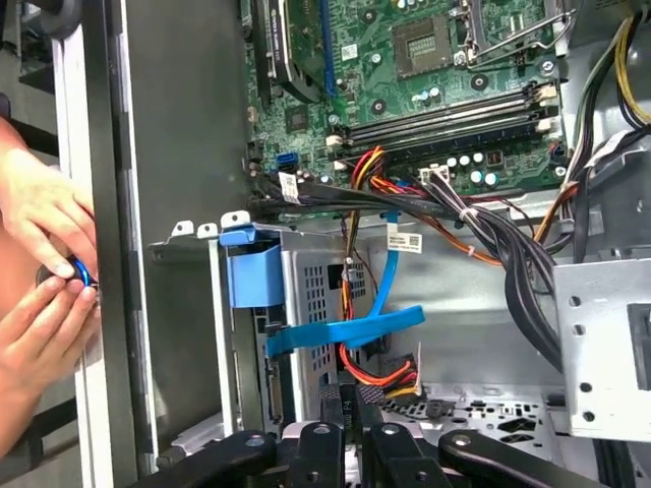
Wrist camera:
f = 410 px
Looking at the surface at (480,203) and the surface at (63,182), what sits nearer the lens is the surface at (480,203).
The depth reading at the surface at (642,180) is 0.144 m.
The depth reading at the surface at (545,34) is 0.266 m.
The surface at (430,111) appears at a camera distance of 0.292 m.
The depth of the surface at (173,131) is 0.262 m.
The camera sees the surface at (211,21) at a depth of 0.323 m.
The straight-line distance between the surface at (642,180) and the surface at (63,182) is 0.521 m.
